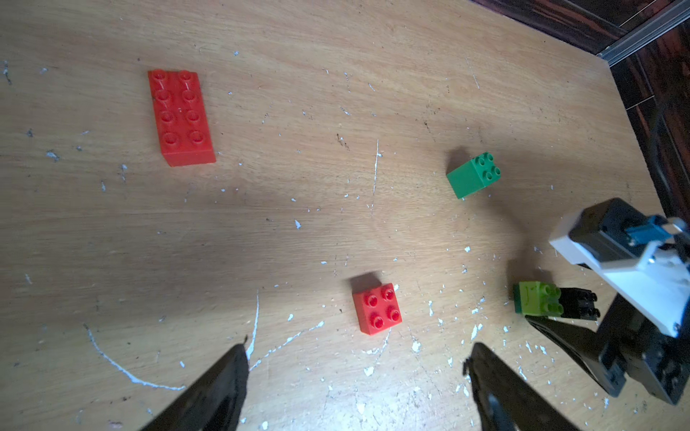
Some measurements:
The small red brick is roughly 1.4 inches across.
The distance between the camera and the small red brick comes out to 7.9 inches.
